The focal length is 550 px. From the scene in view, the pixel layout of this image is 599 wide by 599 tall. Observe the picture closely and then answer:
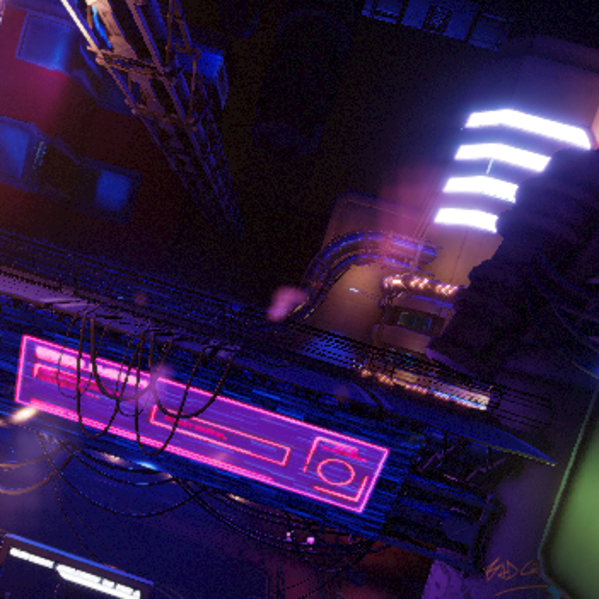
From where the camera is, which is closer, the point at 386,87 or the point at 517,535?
the point at 517,535

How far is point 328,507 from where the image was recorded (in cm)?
1823

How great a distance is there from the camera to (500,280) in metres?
19.9

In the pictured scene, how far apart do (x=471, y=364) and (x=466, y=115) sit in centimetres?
3174

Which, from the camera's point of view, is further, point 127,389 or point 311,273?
point 311,273

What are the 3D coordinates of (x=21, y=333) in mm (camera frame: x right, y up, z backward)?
(-9204, -1135, -16909)

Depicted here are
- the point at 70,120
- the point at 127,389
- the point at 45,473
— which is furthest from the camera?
the point at 70,120

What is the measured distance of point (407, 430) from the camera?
1734 centimetres

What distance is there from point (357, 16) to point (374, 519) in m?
53.8

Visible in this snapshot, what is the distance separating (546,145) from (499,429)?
108 ft

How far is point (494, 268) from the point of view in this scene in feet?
66.4

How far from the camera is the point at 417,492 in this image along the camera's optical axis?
19175mm

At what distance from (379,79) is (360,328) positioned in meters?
38.2

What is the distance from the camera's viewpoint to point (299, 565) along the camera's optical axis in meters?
39.0

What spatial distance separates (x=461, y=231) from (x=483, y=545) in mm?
28068

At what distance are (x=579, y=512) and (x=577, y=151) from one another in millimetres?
12300

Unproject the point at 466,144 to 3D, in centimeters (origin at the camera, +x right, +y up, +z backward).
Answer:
(1251, 1178, -4541)

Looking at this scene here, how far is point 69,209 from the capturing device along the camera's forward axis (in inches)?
2047

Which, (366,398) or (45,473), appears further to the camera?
(45,473)

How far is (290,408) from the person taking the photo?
17289 millimetres

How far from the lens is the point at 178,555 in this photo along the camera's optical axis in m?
34.5

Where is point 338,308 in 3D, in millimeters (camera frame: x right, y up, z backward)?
(3248, -950, -50558)

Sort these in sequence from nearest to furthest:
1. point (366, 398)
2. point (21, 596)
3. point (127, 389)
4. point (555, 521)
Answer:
point (366, 398), point (555, 521), point (127, 389), point (21, 596)
